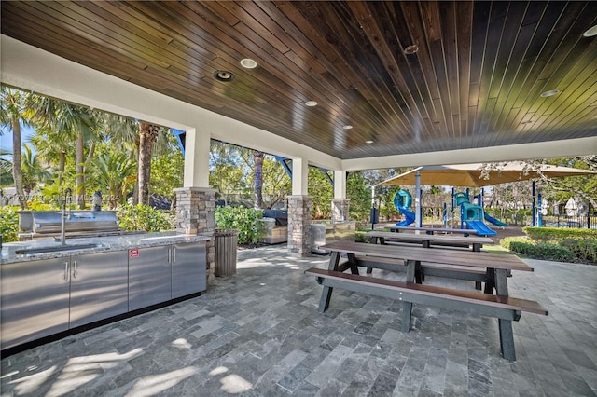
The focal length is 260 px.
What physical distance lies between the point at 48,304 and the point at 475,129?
22.2ft

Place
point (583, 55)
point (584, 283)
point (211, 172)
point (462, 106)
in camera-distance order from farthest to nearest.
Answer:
point (211, 172) → point (584, 283) → point (462, 106) → point (583, 55)

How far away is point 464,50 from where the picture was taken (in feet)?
8.36

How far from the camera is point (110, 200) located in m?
8.20

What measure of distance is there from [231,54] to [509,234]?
14263mm

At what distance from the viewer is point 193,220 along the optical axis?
414 centimetres

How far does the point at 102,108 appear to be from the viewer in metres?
3.29

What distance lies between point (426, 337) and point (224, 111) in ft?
13.9

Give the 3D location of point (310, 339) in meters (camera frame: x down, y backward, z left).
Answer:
(1.43, -2.65, -0.12)

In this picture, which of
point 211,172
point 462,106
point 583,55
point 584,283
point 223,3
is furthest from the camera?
point 211,172

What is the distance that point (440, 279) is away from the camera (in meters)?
4.93

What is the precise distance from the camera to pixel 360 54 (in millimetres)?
2654

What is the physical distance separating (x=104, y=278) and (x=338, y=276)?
2640 mm

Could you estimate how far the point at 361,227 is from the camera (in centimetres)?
1196

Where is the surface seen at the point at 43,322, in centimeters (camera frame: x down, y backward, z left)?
(117, -246, 239)

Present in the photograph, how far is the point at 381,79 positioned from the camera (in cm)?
316

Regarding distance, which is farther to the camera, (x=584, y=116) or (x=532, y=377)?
(x=584, y=116)

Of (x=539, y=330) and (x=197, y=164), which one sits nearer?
(x=539, y=330)

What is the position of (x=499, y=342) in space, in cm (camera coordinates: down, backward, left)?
(145, -263, -202)

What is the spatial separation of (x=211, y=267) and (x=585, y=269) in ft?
25.8

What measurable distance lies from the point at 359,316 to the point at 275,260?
3.23 metres

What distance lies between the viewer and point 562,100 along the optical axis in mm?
3662
